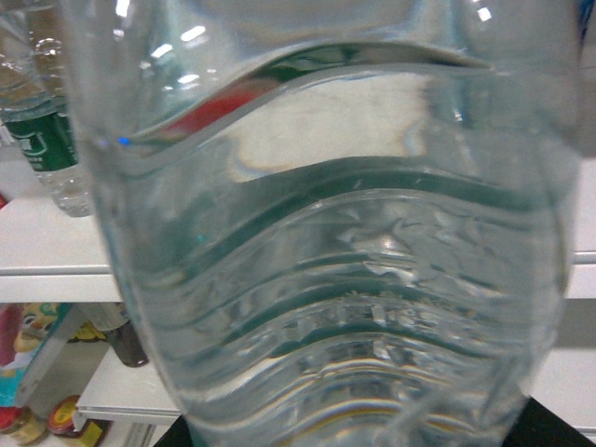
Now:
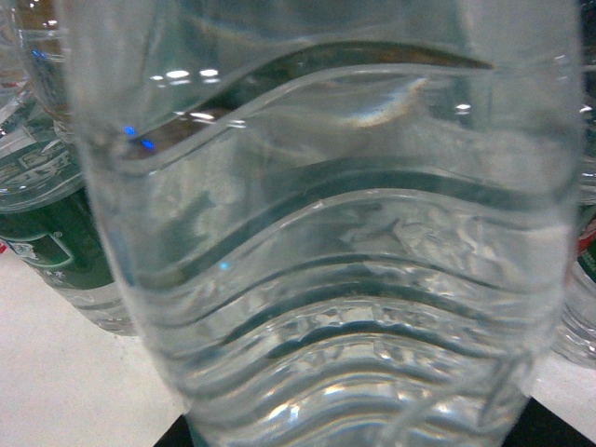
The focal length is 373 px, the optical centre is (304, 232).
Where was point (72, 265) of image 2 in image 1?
[45, 152]
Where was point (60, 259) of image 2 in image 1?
[39, 147]
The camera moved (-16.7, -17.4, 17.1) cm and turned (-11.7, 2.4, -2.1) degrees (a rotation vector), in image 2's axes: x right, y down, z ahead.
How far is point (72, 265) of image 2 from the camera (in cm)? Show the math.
In image 1: (45, 152)
Lens distortion: small
Corrected for the turn = (45, 152) rotated by (11.7, -2.4, 2.1) degrees = (6, 52)
Shift in y = 52 − 265 = -213 px
Pixels from centre = 52 − 232 = -180 px
Depth = (focal length × move down − pixels from centre × move ahead) / shift = (373 × (-17.4) − (-180) × 17.1) / (-213) = (-6490.2 − (-3078)) / (-213) = -3412.2 / (-213) = 16.0 cm
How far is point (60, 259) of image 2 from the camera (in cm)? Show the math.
In image 1: (39, 147)
Lens distortion: small
Corrected for the turn = (39, 147) rotated by (11.7, -2.4, 2.1) degrees = (-2, 46)
Shift in y = 46 − 259 = -213 px
Pixels from centre = 46 − 232 = -186 px
Depth = (focal length × move down − pixels from centre × move ahead) / shift = (373 × (-17.4) − (-186) × 17.1) / (-213) = (-6490.2 − (-3180.6)) / (-213) = -3309.6 / (-213) = 15.5 cm
